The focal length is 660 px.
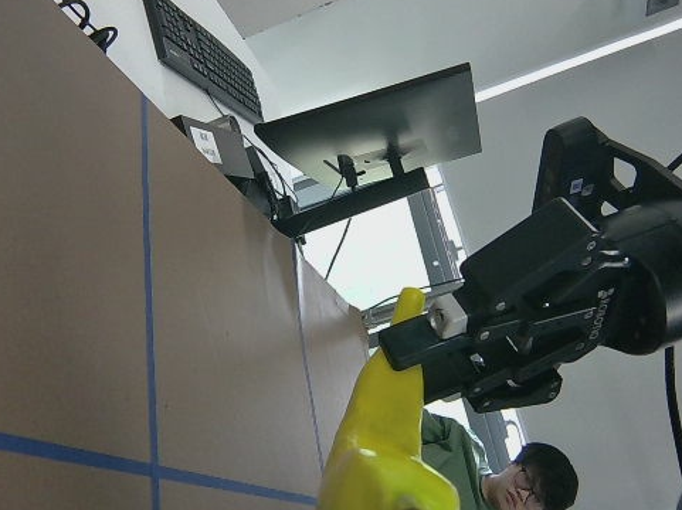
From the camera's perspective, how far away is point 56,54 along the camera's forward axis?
1.849ft

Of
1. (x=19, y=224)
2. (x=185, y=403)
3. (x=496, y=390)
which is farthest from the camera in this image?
(x=185, y=403)

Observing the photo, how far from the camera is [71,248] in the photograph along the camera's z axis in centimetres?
50.6

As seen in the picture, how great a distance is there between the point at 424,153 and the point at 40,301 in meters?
0.870

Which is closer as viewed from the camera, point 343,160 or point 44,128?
point 44,128

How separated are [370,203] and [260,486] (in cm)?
58.2

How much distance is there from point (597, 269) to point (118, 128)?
490 millimetres

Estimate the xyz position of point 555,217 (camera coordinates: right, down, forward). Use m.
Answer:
(0.088, -0.016, 0.273)

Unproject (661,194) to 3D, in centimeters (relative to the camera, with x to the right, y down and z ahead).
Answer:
(15.8, -3.0, 32.7)

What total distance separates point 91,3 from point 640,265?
81.9 centimetres

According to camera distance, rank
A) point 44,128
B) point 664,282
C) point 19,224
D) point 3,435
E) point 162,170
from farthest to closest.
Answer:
point 162,170, point 44,128, point 19,224, point 3,435, point 664,282

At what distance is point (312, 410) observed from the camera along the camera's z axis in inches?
36.42

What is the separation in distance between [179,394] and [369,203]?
2.067 feet

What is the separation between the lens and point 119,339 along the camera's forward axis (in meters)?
0.531

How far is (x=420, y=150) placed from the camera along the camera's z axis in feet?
3.898

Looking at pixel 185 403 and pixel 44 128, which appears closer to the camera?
pixel 44 128

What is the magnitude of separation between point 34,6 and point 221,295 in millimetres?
348

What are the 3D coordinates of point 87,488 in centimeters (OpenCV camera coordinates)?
(-17.2, 15.8, 44.4)

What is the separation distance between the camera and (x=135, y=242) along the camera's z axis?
59.9 centimetres

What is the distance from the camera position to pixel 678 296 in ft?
0.967

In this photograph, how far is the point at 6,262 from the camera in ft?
1.419

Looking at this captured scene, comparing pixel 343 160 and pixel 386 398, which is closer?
pixel 386 398

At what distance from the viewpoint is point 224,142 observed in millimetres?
1025
